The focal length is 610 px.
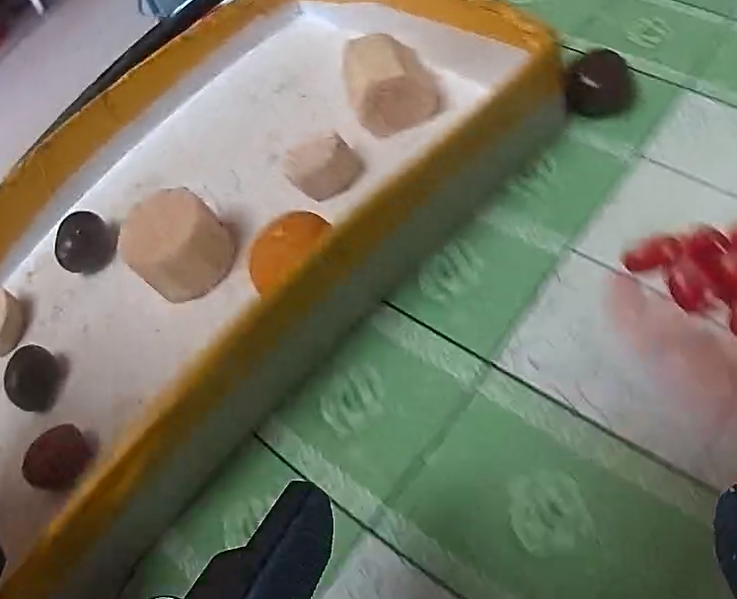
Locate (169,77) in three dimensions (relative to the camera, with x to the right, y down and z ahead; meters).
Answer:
(-0.108, -0.113, 0.289)

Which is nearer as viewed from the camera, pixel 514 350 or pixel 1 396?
pixel 514 350

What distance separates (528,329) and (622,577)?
0.078m

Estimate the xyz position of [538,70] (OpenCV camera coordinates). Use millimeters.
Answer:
(51, -75, 180)

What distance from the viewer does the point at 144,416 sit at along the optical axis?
14.5 cm

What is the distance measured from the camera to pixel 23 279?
10.82 inches

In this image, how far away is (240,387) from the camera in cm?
16.5

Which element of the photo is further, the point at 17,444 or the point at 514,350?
the point at 17,444

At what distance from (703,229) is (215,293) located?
174 millimetres

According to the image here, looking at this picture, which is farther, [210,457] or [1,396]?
[1,396]

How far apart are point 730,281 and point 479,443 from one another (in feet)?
0.302

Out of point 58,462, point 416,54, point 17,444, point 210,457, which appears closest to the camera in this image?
point 210,457

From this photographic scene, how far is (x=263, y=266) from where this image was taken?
19.2cm

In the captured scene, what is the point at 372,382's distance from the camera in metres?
0.185

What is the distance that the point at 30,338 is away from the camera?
9.92 inches

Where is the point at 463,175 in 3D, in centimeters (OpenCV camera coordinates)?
(2.9, -3.9, 18.7)

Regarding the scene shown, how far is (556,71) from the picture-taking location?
0.617 ft

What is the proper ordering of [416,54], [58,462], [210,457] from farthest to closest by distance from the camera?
[416,54]
[58,462]
[210,457]

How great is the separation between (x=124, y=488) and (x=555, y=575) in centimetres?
11.5

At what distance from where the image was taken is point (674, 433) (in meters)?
0.146

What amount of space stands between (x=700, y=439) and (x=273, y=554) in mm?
117

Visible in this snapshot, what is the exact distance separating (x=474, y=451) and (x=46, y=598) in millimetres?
137

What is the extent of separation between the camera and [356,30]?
28.4cm
